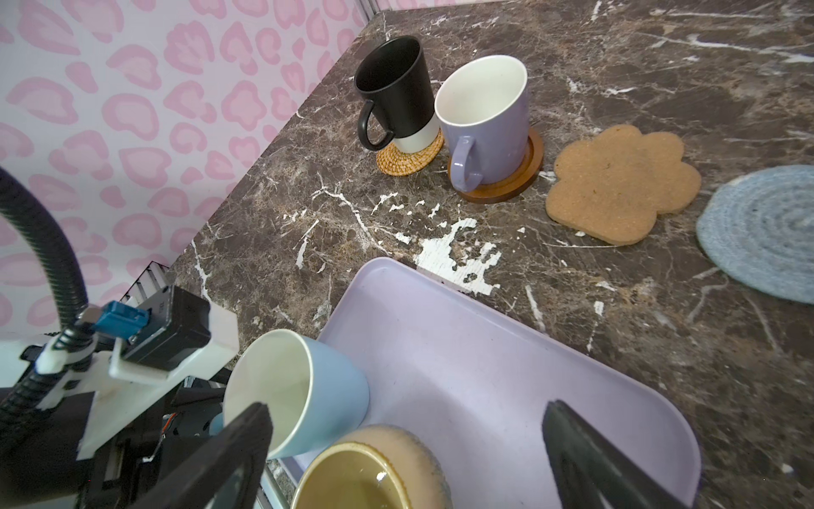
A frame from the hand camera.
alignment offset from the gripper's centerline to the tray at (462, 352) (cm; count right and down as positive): +6, +11
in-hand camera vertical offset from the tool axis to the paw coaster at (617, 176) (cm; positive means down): -3
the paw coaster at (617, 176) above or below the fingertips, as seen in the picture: above
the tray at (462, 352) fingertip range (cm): 18
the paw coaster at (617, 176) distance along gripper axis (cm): 21
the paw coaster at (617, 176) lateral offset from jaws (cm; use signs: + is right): +21
